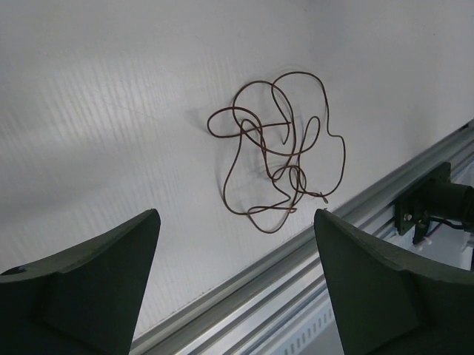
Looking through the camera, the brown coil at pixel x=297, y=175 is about 12.3 in away.
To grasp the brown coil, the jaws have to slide right.
